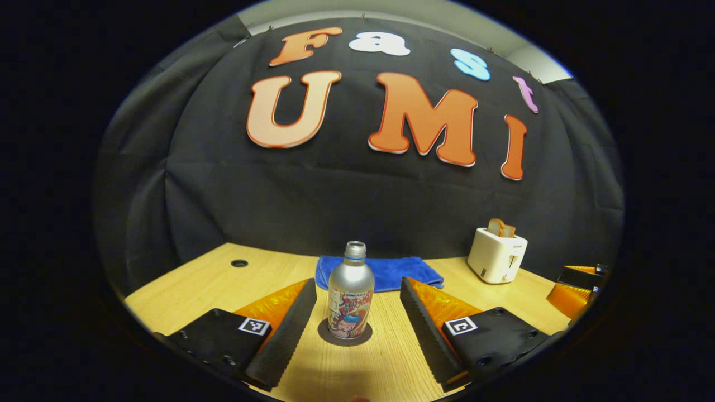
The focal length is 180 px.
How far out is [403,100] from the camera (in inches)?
18.00

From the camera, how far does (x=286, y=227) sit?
0.540 metres

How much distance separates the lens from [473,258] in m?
0.543

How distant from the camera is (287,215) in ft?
1.737

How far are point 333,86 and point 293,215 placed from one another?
49.1cm

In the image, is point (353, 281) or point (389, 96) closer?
point (353, 281)

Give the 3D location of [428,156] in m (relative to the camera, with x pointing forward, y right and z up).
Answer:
(0.500, 0.222, 0.168)

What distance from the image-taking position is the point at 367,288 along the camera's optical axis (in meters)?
0.200

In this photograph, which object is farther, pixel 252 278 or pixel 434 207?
pixel 434 207

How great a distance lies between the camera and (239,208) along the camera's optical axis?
0.517 m

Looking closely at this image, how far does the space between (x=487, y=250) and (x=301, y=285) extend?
592 millimetres

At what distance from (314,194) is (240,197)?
0.264m

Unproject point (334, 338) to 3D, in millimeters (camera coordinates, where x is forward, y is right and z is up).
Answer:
(217, -37, -257)

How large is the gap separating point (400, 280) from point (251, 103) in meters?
0.795

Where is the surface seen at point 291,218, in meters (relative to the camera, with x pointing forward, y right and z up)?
(0.532, -0.203, -0.051)

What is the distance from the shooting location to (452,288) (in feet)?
1.337

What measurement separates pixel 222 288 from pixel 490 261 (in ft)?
2.507

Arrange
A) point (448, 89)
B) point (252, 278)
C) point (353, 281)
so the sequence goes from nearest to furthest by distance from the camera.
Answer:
point (353, 281)
point (252, 278)
point (448, 89)

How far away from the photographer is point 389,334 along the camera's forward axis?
0.234m

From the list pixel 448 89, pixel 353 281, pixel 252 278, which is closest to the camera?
pixel 353 281

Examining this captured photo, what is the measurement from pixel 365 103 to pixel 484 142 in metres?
0.439

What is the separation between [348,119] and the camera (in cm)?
46.9
